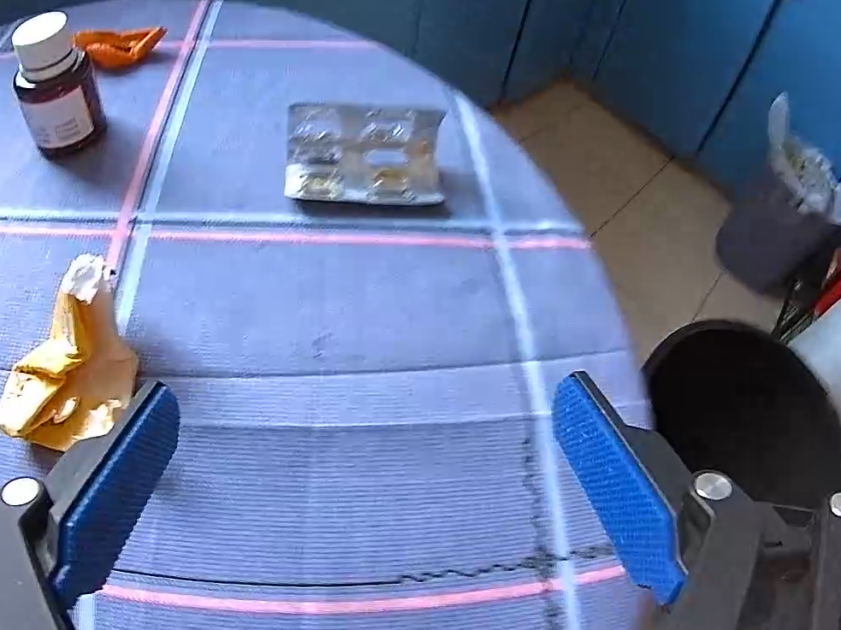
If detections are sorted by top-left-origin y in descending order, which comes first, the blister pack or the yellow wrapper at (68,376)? the yellow wrapper
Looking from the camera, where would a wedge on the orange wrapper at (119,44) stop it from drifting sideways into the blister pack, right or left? right
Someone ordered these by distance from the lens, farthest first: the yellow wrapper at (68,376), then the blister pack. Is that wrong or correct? wrong
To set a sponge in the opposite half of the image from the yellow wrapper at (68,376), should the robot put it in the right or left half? right
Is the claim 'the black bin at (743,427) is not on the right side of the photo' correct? no
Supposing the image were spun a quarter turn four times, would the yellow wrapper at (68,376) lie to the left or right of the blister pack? left
